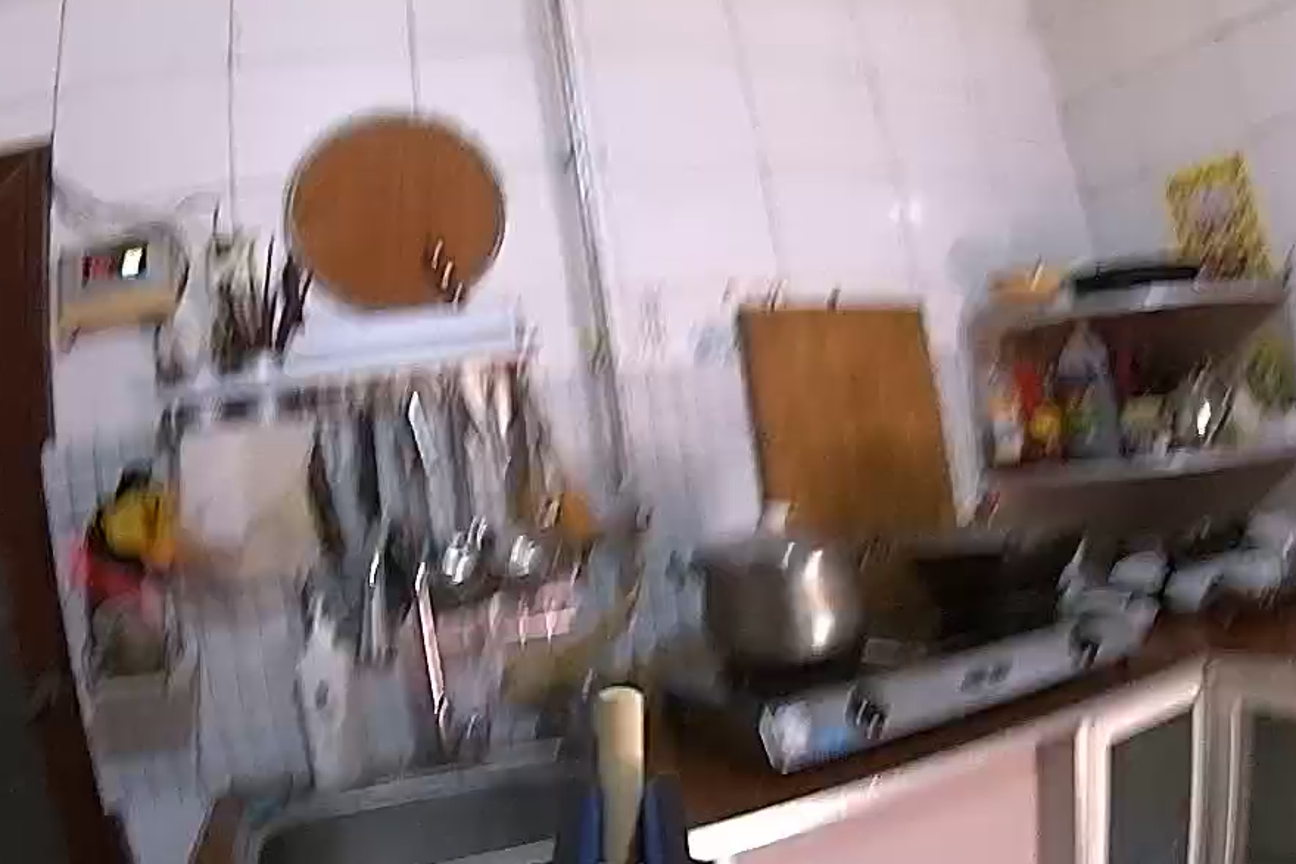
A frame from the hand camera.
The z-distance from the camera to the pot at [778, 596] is one hundred twenty-two centimetres.
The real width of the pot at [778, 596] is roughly twenty-two centimetres.
